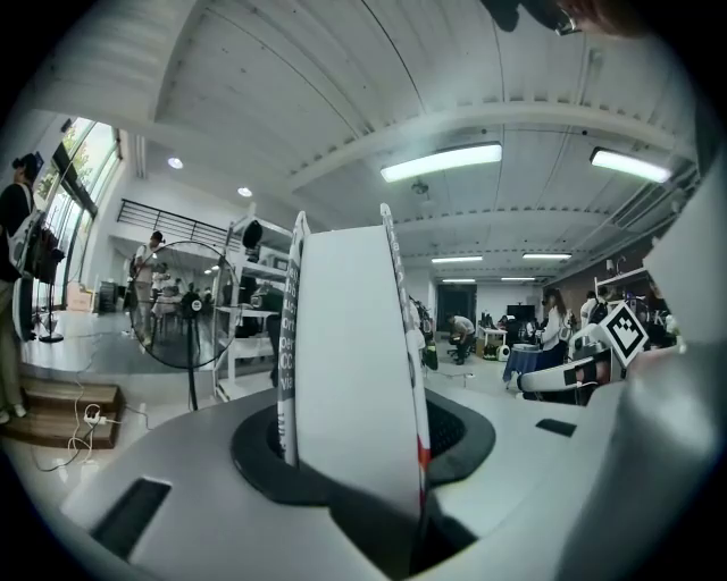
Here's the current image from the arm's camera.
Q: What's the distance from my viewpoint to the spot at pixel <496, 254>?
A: about 3.977m
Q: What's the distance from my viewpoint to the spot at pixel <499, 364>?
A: about 3.313m
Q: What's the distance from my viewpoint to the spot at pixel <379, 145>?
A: about 1.375m
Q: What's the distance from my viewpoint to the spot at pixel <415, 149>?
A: about 1.538m
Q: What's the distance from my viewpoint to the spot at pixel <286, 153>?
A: about 1.674m
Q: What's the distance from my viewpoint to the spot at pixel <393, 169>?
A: about 1.506m
